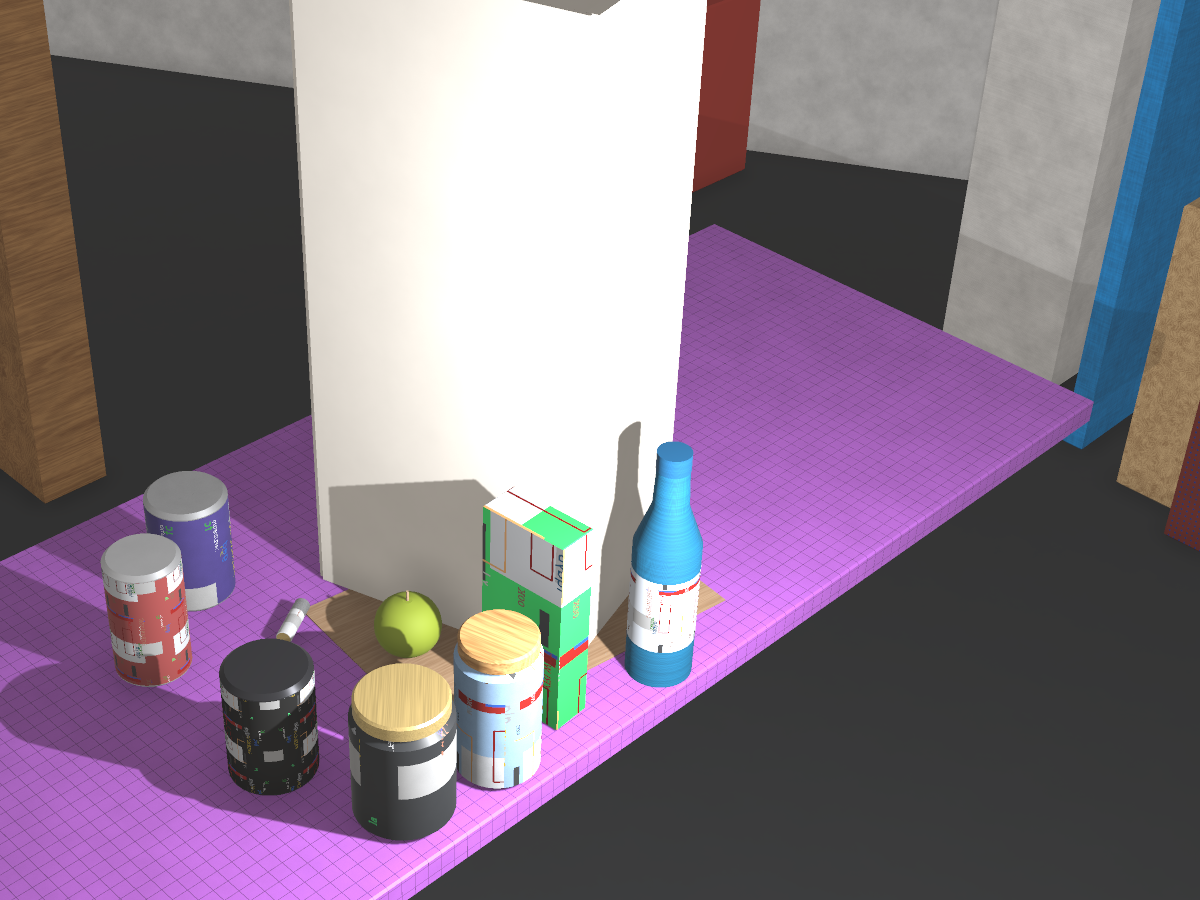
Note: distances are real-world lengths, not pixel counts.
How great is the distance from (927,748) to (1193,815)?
1.172 ft

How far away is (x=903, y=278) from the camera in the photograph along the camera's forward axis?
3.647m

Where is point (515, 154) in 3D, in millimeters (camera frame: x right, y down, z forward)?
(-63, -221, 1388)

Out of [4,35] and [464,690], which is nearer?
[464,690]

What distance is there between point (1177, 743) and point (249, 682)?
158.1 centimetres

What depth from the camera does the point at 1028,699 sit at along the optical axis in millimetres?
2646

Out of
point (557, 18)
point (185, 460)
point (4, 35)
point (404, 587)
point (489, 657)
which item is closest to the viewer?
point (557, 18)

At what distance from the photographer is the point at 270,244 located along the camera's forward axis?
3.652 metres

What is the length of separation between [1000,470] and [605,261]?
0.669 m

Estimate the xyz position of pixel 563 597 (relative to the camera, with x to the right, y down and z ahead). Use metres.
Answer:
(-0.029, 0.119, 1.495)

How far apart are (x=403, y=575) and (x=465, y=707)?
234 millimetres

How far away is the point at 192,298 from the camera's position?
3.468 metres

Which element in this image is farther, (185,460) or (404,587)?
(185,460)

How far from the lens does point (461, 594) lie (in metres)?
1.655

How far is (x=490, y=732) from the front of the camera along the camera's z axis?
1.476 metres

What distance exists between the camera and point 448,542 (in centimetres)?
162.9

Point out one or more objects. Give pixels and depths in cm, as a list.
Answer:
- can (195, 532): 163.3 cm
- box (543, 589): 150.4 cm

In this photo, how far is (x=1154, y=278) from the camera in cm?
308.4
